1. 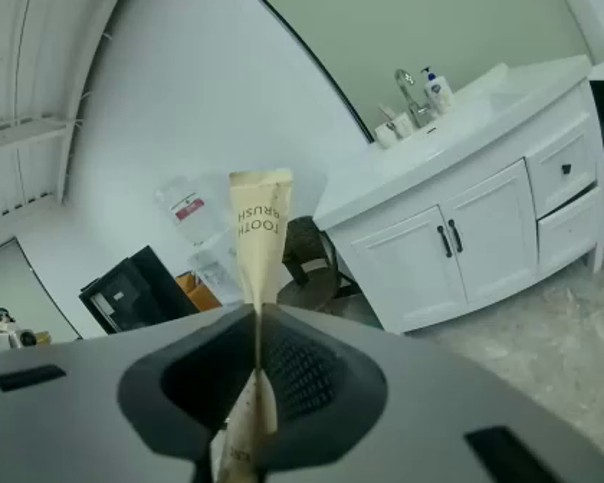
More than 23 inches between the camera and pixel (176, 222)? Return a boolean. true
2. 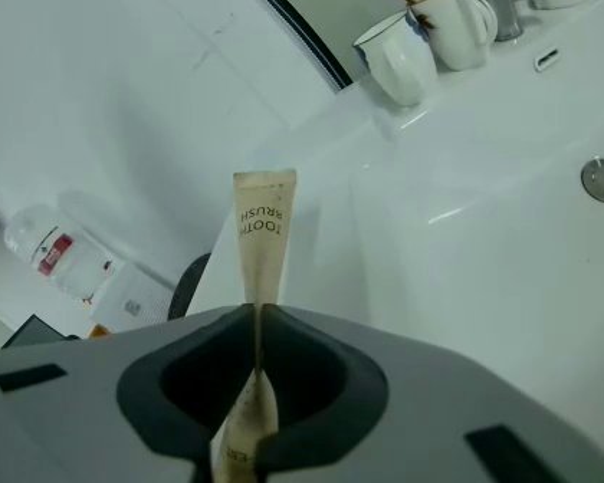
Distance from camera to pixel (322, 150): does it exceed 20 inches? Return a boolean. false
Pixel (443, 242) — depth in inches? Estimated at 8.8 inches.
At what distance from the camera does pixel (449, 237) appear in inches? Its depth is about 8.8 inches.
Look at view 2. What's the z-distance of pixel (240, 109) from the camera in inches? Roughly 11.9 inches.
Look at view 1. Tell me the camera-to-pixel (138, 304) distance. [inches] Roughly 28.4 inches.
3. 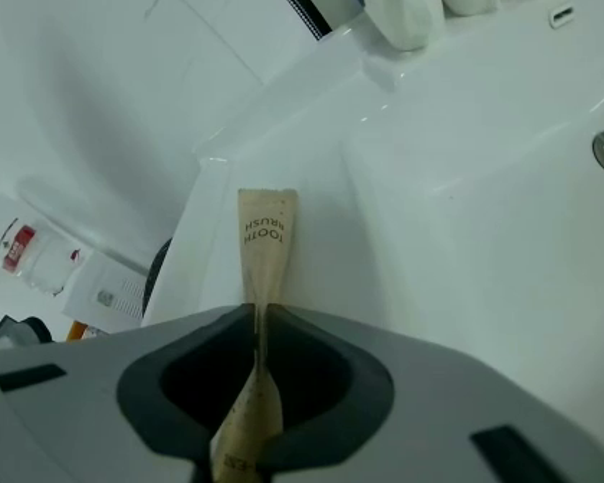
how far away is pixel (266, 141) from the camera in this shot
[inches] 9.8 inches.
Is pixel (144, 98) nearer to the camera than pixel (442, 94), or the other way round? Pixel (442, 94) is the nearer one.
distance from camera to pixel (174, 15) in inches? It's 5.7 inches away.
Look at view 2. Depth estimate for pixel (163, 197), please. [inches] It's 19.2 inches away.
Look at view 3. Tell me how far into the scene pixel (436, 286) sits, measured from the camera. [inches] Roughly 6.1 inches from the viewpoint.
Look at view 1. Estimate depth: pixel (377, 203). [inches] Roughly 23.5 inches from the viewpoint.
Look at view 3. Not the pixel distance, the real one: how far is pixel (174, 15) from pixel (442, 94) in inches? Somewhere around 12.5 inches.
